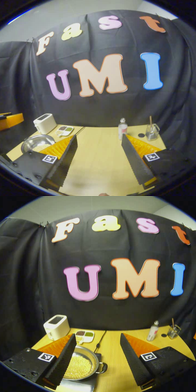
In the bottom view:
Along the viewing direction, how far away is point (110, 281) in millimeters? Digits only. 603
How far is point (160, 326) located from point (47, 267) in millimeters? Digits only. 1169
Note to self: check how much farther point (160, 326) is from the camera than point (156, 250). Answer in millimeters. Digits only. 113
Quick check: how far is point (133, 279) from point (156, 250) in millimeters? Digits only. 317
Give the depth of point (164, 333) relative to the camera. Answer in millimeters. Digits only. 529
